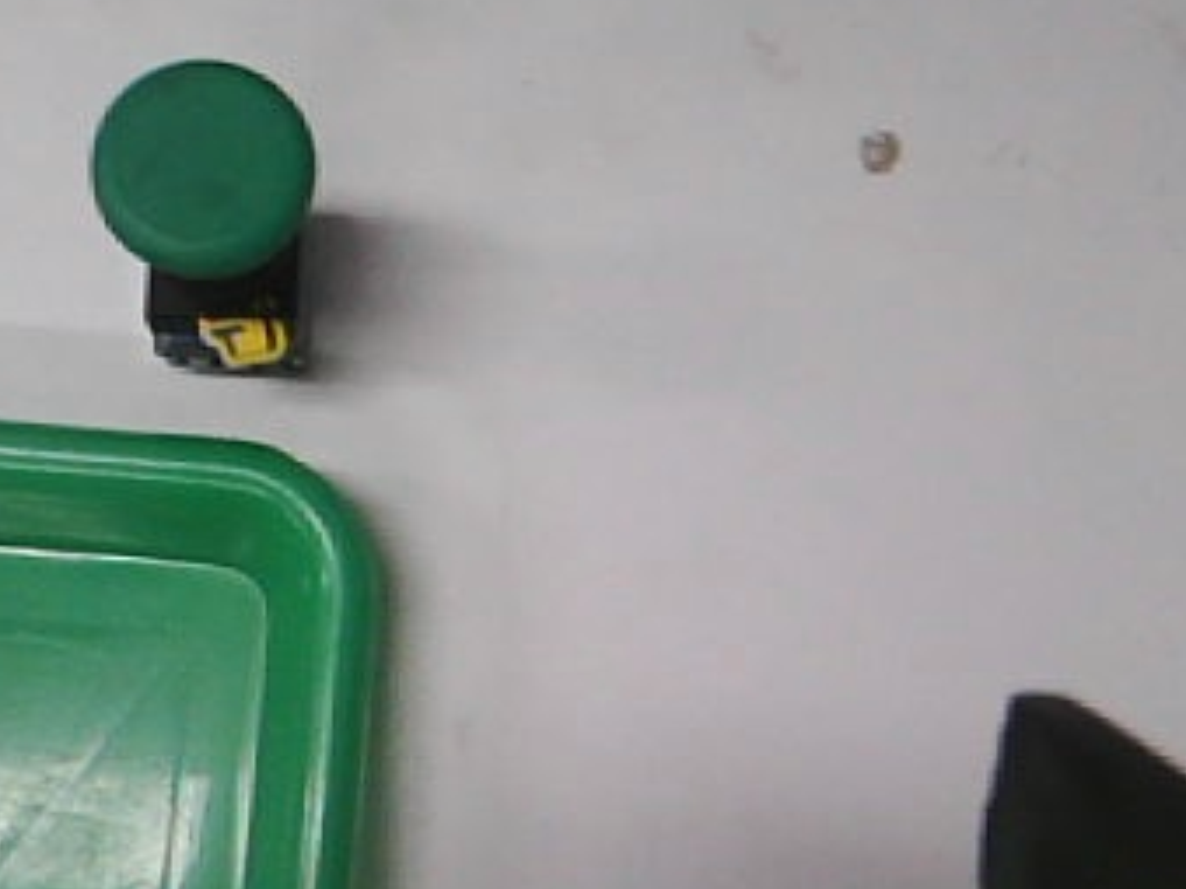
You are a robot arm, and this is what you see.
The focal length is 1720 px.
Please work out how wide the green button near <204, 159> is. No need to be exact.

About 0.04 m, judging by the image.

